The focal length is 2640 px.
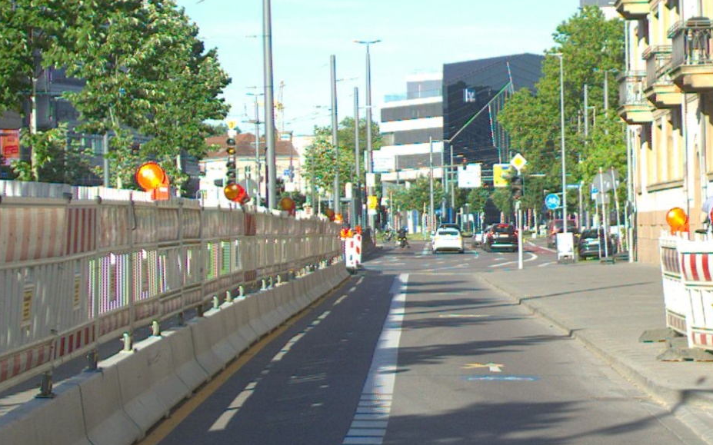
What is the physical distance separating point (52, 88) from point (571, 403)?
49.7 feet

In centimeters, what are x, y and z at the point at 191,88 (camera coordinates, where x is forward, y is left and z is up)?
(5555, 348, 281)

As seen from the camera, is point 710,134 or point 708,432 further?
point 710,134

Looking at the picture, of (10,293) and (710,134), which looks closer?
(10,293)

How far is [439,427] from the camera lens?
61.4 feet

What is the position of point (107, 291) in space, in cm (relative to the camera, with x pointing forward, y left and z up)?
(1561, 147, -41)

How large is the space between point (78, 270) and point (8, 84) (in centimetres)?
1665

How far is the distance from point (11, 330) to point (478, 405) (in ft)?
30.2

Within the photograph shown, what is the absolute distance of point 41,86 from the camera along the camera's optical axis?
34997 millimetres

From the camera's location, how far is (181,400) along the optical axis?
754 inches

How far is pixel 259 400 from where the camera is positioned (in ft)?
69.5

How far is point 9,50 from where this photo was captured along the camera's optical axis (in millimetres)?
30108

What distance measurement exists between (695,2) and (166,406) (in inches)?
2079

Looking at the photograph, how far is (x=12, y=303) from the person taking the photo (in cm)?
1186

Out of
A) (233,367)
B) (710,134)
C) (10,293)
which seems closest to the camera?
(10,293)

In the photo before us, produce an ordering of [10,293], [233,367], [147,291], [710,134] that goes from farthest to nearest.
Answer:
[710,134] > [233,367] > [147,291] > [10,293]

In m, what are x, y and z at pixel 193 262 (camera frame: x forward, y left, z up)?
(21.89, 1.35, -0.33)

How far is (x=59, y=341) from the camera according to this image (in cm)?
1333

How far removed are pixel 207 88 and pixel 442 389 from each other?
106ft

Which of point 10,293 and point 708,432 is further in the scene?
point 708,432

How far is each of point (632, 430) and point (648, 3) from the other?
2334 inches

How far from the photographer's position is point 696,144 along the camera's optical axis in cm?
7223

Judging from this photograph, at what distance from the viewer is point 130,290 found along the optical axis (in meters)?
16.9
